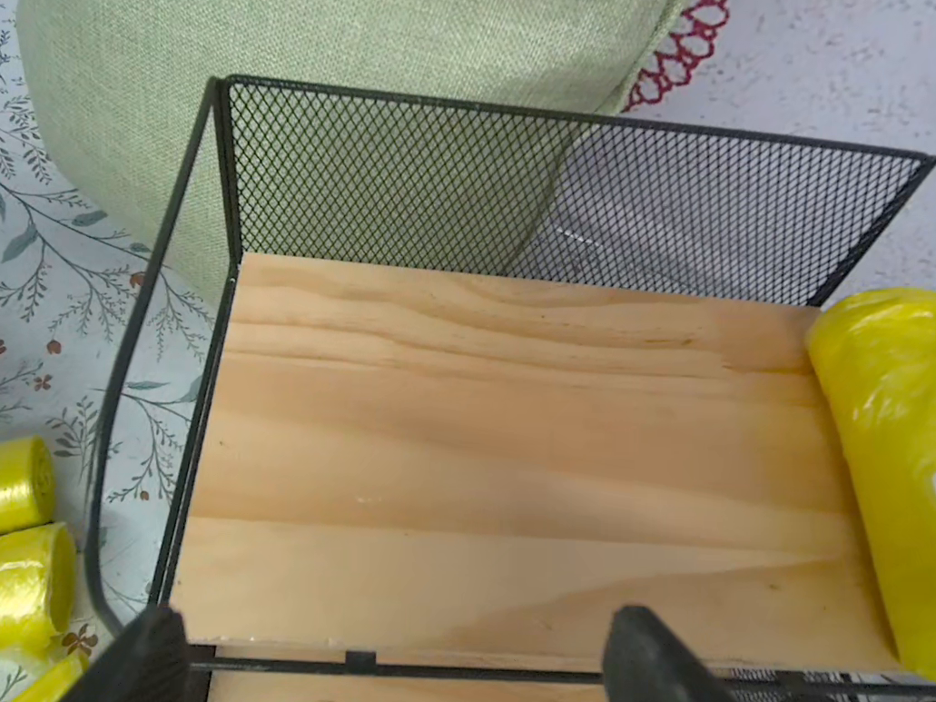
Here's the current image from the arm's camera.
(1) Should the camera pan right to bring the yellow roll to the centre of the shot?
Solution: yes
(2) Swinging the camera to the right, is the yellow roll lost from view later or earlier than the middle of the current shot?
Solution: later
